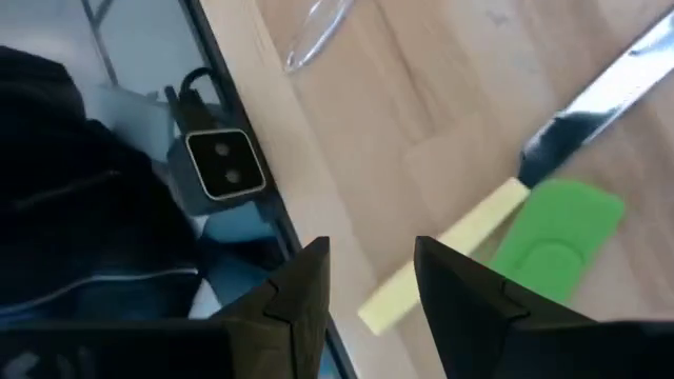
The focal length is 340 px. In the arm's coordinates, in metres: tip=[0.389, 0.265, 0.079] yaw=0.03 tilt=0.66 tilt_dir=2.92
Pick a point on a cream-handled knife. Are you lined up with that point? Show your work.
Cream-handled knife: pixel (475, 227)
Where the gripper would land, going straight down: (450, 206)
Gap right in the picture ≈ 0.014 m
Gap up in the picture ≈ -0.007 m
Picture right, in the arm's axes = (cos(yaw), sin(yaw)) = (cos(0.03), sin(0.03)) = (1.000, 0.030)
Picture up, in the arm's axes = (-sin(yaw), cos(yaw)) = (-0.030, 1.000)
Move = gap right × picture right + gap up × picture up = 0.014 × (1.000, 0.030) + (-0.007) × (-0.030, 1.000) = (0.014, -0.007) m
Target = tip + move = (0.389, 0.265) + (0.014, -0.007) = (0.403, 0.258) m
Length of the move = √(0.014² + (-0.007)²) = 0.016 m
Lined up (within 0.02 m)? 0.016 < 0.02, so yes
